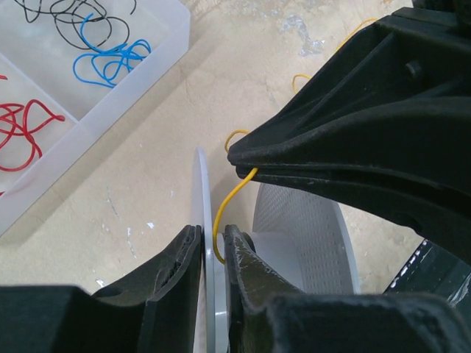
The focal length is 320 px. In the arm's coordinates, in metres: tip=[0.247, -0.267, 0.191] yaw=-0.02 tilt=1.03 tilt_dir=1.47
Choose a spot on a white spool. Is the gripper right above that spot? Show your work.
White spool: at (302, 220)
Spot straight below the gripper: (195, 236)
Gap right in the picture ~ 0.054 m
Gap up in the picture ~ 0.008 m
Picture right, in the arm's axes = (cos(yaw), sin(yaw)) = (cos(-0.02), sin(-0.02)) = (1.000, -0.020)
Picture up, in the arm's axes = (-sin(yaw), cos(yaw)) = (0.020, 1.000)
Move = gap right * picture right + gap up * picture up = 0.054 * (1.000, -0.020) + 0.008 * (0.020, 1.000) = (0.054, 0.007) m
Target = tip + move = (0.247, -0.267) + (0.054, 0.007) = (0.301, -0.260) m
Distance to move = sqrt(0.054**2 + 0.007**2) = 0.054 m
Lined up (within 0.02 m)? 0.054 >= 0.02, so no
